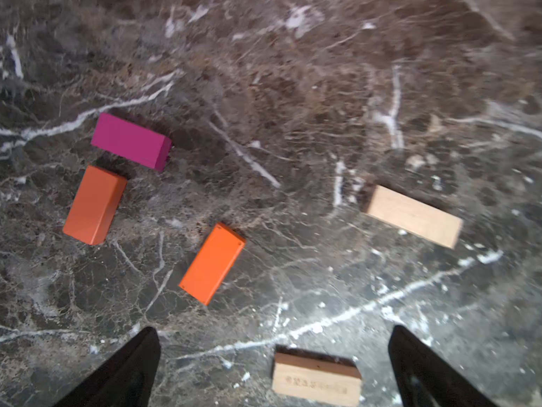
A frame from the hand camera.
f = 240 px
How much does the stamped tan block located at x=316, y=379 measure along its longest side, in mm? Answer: 74
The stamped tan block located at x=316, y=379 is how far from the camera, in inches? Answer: 7.8
